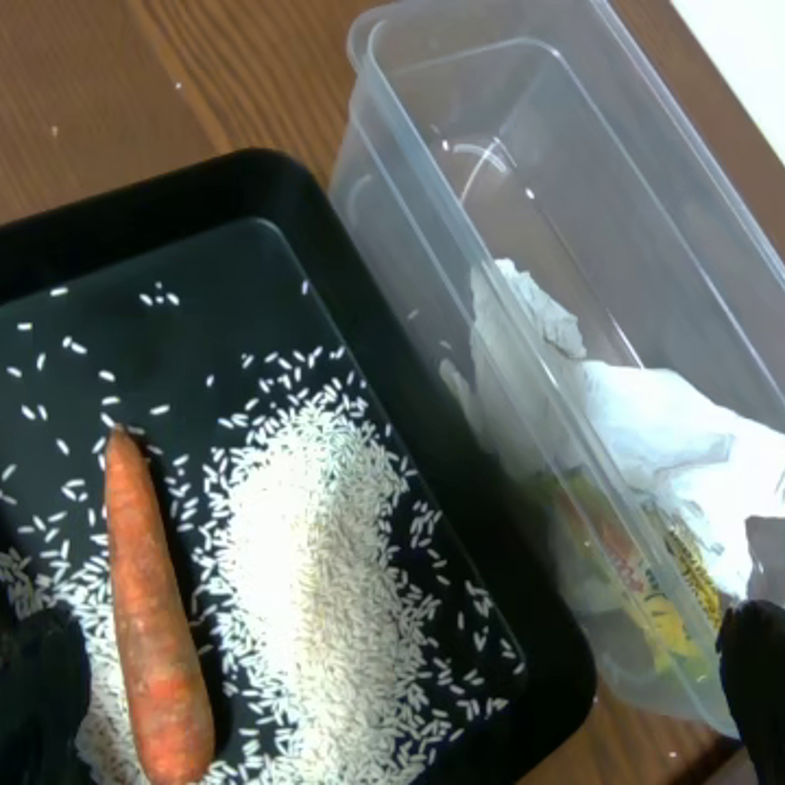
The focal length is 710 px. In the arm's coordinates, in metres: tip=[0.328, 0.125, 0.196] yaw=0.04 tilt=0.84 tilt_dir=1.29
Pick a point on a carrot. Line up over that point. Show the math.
Carrot: at (164, 685)
Going straight down, the gripper lands at: (221, 637)
Error right in the image ≈ -0.021 m
Error up in the image ≈ -0.015 m
Image right, in the arm's axes = (cos(yaw), sin(yaw)) = (cos(0.04), sin(0.04)) = (0.999, 0.040)
Image up, in the arm's axes = (-sin(yaw), cos(yaw)) = (-0.040, 0.999)
Move = error right × image right + error up × image up = -0.021 × (0.999, 0.040) + (-0.015) × (-0.040, 0.999) = (-0.020, -0.016) m
New position = tip + move = (0.328, 0.125) + (-0.020, -0.016) = (0.308, 0.109) m
Distance to move = √((-0.020)² + (-0.016)²) = 0.026 m
Lined up before moving (within 0.02 m)? 0.026 ≥ 0.02, so no
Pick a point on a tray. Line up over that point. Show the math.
Tray: at (140, 295)
Going straight down, the gripper lands at: (221, 637)
Error right in the image ≈ -0.047 m
Error up in the image ≈ 0.141 m
Image right, in the arm's axes = (cos(yaw), sin(yaw)) = (cos(0.04), sin(0.04)) = (0.999, 0.040)
Image up, in the arm's axes = (-sin(yaw), cos(yaw)) = (-0.040, 0.999)
Move = error right × image right + error up × image up = -0.047 × (0.999, 0.040) + 0.141 × (-0.040, 0.999) = (-0.053, 0.139) m
New position = tip + move = (0.328, 0.125) + (-0.053, 0.139) = (0.275, 0.264) m
Distance to move = √((-0.053)² + 0.139²) = 0.149 m
Lined up before moving (within 0.02 m)? 0.149 ≥ 0.02, so no
